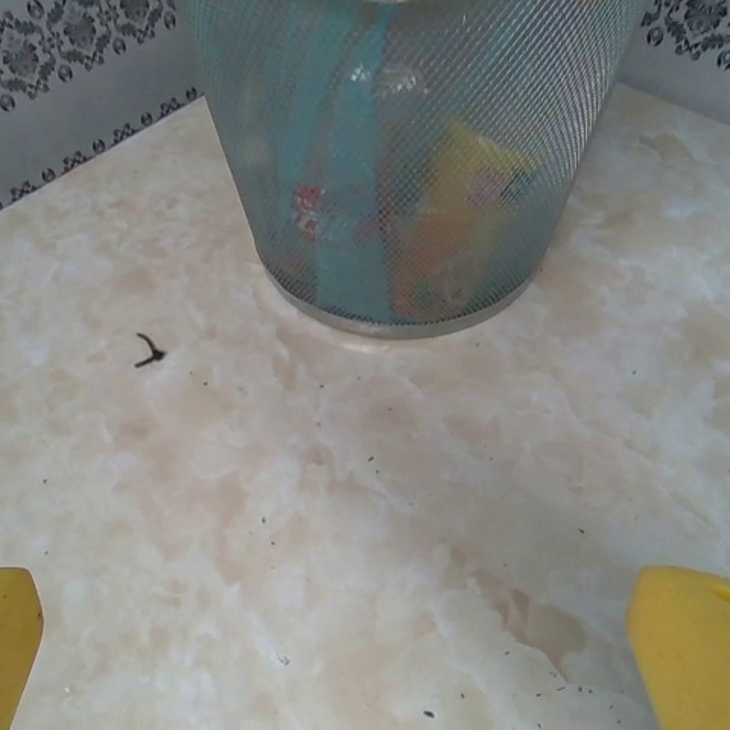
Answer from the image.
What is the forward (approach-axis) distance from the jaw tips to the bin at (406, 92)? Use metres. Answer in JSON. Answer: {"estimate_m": 0.195}
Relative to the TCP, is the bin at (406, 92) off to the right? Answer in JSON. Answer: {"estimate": true}
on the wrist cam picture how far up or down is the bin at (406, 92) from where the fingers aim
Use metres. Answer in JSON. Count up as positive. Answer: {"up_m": 0.069}
